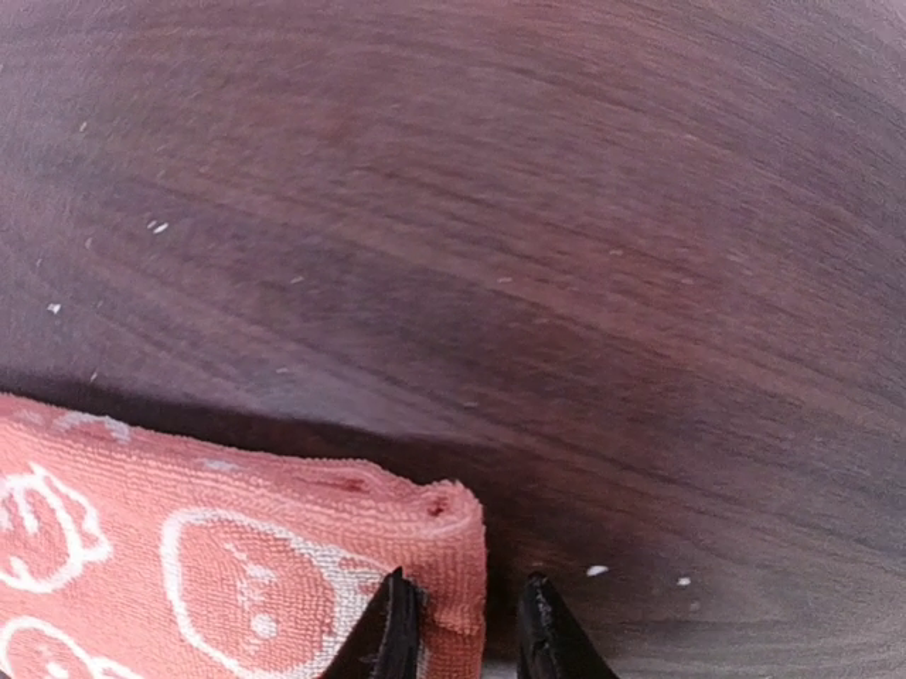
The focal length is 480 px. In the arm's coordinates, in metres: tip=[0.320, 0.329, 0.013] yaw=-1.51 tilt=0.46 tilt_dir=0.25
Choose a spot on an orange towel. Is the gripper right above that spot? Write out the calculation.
Orange towel: at (162, 555)
Spot straight below the gripper: (467, 593)
Error right in the picture ≈ -0.073 m
Error up in the picture ≈ 0.003 m
Picture right, in the arm's axes = (cos(yaw), sin(yaw)) = (cos(-1.51), sin(-1.51)) = (0.061, -0.998)
Picture up, in the arm's axes = (-sin(yaw), cos(yaw)) = (0.998, 0.061)
Move = error right · picture right + error up · picture up = -0.073 · (0.061, -0.998) + 0.003 · (0.998, 0.061) = (-0.001, 0.073) m
Goal = tip + move = (0.320, 0.329) + (-0.001, 0.073) = (0.319, 0.402) m
Length of the move = √((-0.001)² + 0.073²) = 0.073 m
Lined up (within 0.02 m)? 0.073 ≥ 0.02, so no
